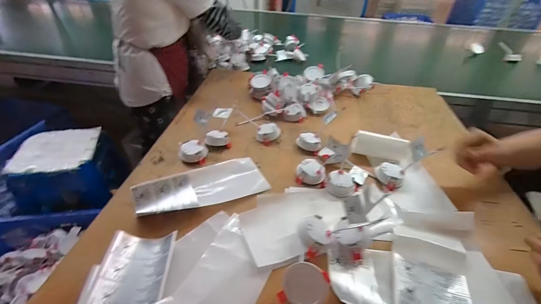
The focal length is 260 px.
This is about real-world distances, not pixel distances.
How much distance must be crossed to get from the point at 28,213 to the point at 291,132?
1.116 meters

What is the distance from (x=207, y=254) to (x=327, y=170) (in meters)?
0.332

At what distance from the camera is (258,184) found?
624 mm

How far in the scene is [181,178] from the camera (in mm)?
613

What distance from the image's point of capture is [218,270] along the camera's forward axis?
46.8cm

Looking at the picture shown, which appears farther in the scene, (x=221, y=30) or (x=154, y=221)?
(x=221, y=30)

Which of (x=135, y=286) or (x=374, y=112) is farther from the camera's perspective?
(x=374, y=112)

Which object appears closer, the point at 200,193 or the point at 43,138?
the point at 200,193

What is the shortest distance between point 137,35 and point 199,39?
0.255 m

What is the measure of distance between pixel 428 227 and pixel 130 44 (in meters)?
1.027

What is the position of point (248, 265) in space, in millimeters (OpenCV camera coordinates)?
(-41, 214, 484)

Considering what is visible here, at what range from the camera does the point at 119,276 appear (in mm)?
447

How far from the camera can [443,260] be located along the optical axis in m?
0.517

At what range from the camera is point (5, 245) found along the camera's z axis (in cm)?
101.7

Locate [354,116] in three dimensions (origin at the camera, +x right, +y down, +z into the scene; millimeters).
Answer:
(290, -122, 888)

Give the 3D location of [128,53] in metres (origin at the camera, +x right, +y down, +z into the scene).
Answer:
(-0.491, -0.341, 0.888)

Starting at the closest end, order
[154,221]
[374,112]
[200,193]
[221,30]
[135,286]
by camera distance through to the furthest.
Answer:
[135,286], [154,221], [200,193], [374,112], [221,30]

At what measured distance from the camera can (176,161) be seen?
69.9cm

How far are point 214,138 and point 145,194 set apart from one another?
0.749 ft

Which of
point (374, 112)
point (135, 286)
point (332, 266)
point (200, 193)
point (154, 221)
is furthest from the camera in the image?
point (374, 112)

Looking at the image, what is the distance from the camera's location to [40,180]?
98.0 centimetres

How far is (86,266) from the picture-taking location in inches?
18.74

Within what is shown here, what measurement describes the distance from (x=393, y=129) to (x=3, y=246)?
5.015 feet
